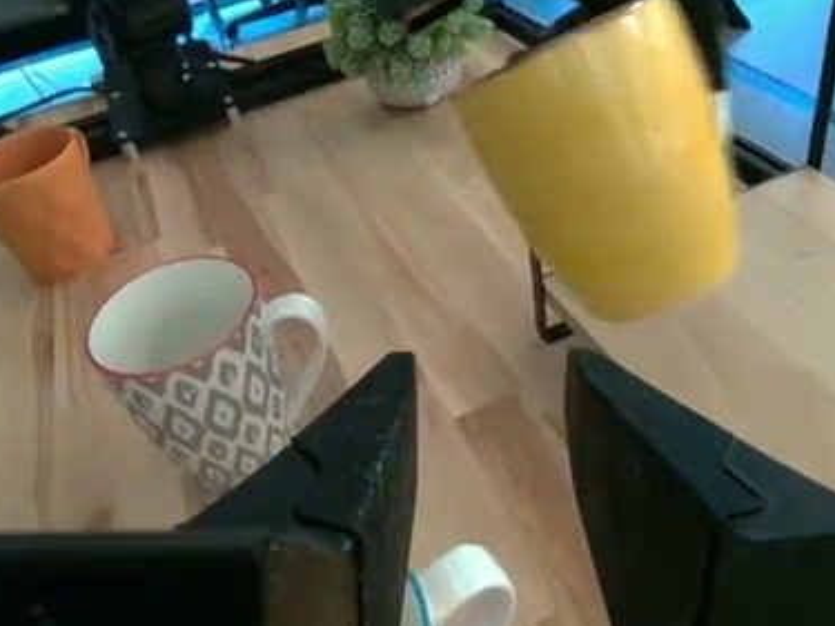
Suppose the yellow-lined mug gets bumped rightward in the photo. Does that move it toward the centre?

no

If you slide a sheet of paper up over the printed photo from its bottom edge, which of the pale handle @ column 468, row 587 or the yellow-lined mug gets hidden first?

the pale handle

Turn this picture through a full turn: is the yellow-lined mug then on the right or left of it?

right

